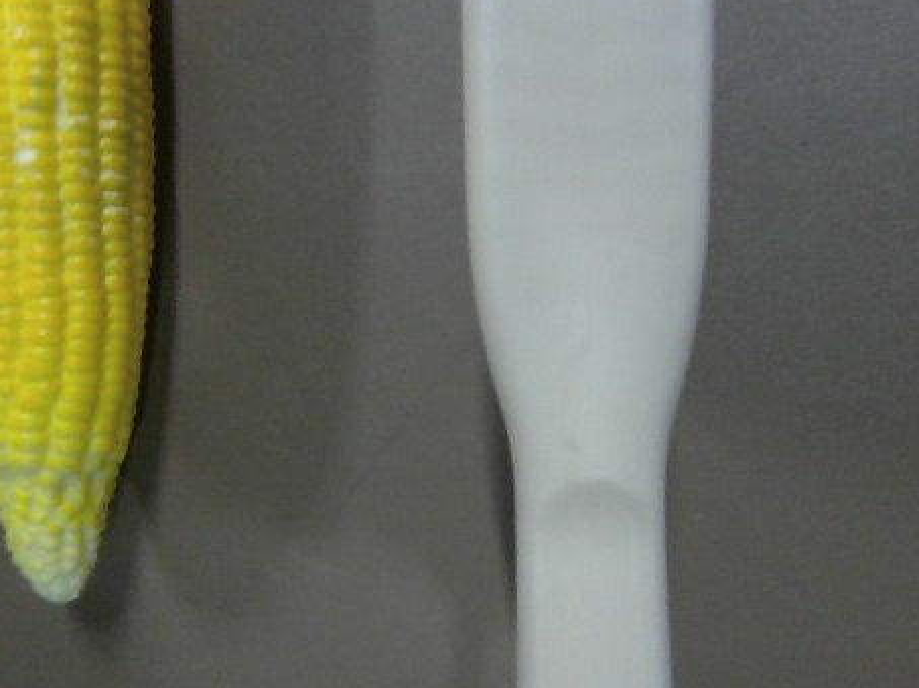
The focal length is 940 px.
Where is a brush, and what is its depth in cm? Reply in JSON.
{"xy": [585, 218], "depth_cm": 12.1}
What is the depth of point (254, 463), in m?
0.24
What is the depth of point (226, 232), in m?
0.24
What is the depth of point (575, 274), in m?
0.12
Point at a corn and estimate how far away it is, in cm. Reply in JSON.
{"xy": [39, 197], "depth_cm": 20.9}
